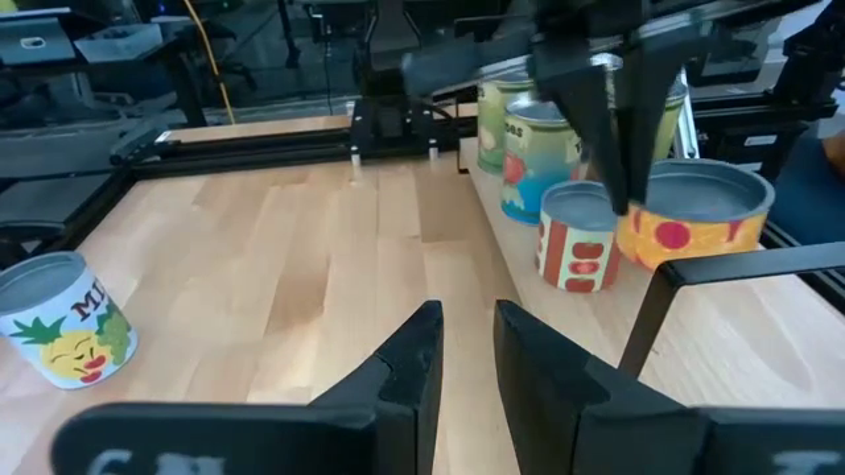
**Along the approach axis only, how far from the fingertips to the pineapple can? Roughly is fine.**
16 cm.

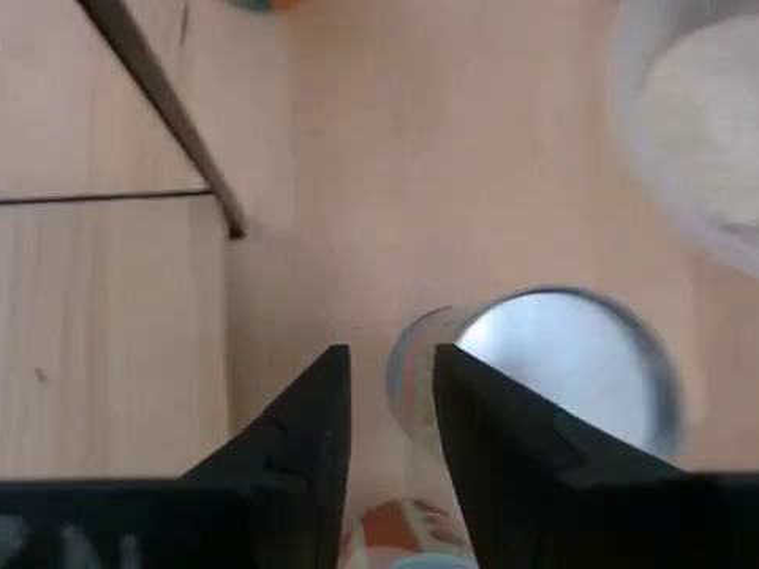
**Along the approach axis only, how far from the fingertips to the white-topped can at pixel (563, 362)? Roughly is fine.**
3 cm.

